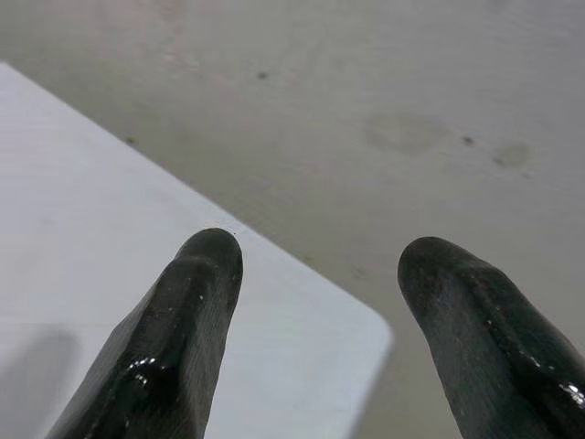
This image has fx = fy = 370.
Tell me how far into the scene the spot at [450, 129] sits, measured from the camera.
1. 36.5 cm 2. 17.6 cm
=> 1.
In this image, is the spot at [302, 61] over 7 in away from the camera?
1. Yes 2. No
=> 1.
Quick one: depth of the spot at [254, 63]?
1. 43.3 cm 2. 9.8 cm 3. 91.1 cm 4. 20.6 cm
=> 1.
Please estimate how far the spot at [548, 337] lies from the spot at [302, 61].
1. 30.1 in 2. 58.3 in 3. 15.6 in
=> 3.
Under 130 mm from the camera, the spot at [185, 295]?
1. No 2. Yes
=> 2.
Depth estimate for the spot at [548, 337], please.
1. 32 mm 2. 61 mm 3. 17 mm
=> 2.
